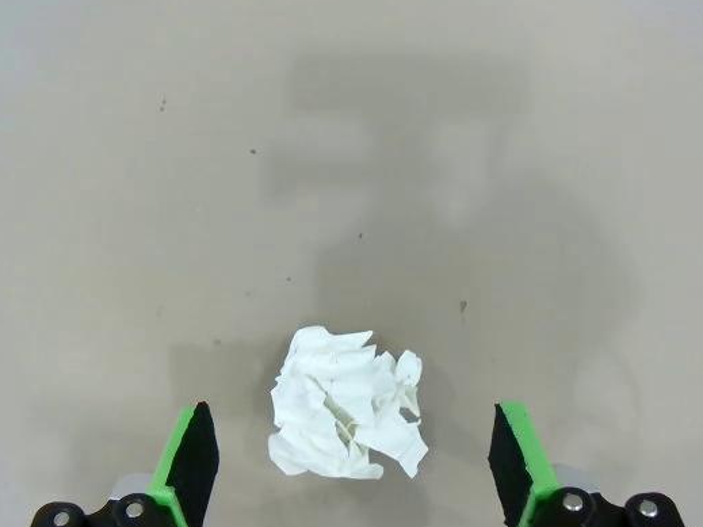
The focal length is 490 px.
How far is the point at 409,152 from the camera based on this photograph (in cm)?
15.8

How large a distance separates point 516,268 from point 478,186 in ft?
0.103

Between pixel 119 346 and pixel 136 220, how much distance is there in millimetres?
51

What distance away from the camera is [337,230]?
6.48 inches

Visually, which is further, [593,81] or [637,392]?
[637,392]

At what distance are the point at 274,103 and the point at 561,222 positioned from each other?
4.16 inches

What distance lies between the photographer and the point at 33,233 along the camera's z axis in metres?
0.172

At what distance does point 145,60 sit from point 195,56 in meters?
0.020

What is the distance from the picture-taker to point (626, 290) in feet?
0.533

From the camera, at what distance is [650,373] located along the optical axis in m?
0.168

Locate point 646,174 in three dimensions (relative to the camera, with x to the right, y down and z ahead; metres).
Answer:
(0.106, -0.033, 0.154)

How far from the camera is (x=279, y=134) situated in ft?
0.523

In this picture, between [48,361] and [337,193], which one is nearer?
[337,193]

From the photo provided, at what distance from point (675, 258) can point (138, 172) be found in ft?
0.660

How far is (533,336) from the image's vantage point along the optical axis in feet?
0.550

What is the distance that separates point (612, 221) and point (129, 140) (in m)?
0.175

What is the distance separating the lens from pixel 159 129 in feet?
0.529

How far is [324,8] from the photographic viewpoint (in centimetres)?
15.1

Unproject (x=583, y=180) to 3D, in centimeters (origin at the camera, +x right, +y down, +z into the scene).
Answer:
(8.0, -2.9, 15.6)

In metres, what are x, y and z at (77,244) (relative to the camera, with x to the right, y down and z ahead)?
(-0.106, -0.008, 0.171)
